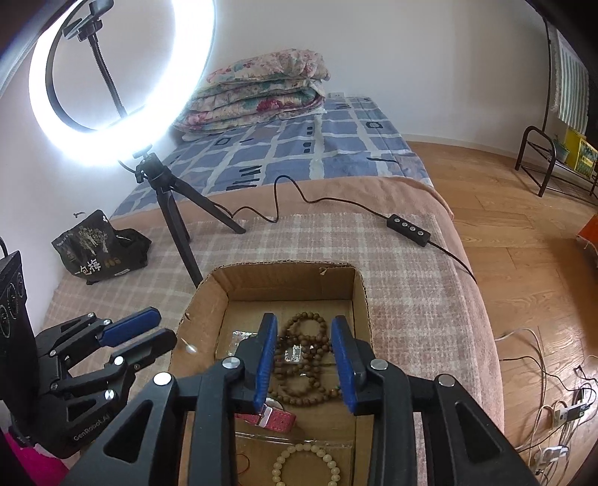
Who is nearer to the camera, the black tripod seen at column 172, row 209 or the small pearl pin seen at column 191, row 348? The small pearl pin is the nearer one.
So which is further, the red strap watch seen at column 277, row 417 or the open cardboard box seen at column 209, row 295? That's the open cardboard box.
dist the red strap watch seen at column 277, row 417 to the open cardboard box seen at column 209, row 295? The distance is about 15.2 cm.
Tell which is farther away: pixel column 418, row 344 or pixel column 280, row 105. Pixel column 280, row 105 is farther.
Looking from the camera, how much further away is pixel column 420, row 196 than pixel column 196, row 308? Roughly 15.1 cm.
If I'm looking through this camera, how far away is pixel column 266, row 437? Close to 17.2 cm.
